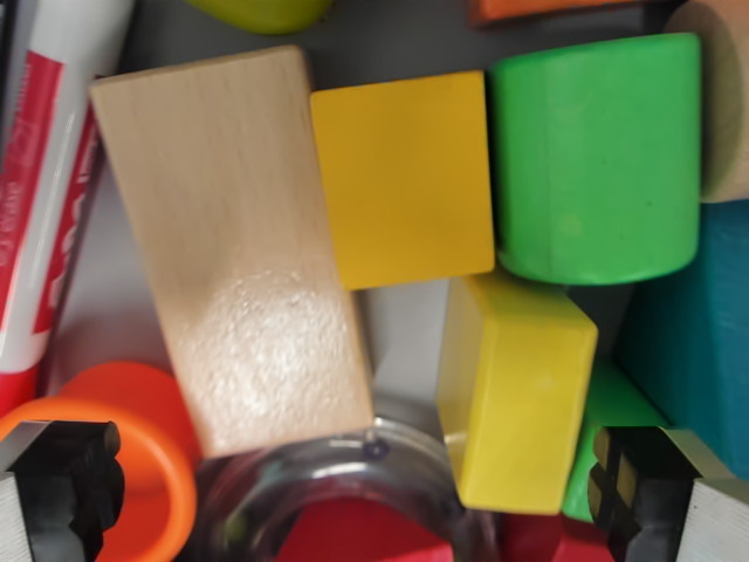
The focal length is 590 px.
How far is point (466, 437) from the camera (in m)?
0.13
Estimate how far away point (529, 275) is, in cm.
12.9
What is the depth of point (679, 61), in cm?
11.0
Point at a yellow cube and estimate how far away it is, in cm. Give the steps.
Position in the image: (402, 145)
Edges: (396, 81), (422, 280)
Size in the image = √((422 − 396)² + (280 − 81)²) = 201 px
Actual size ≈ 4.0 cm
Distance = focal length × actual size / size in the image = 590 × 4.0 / 201 = 11.7 cm
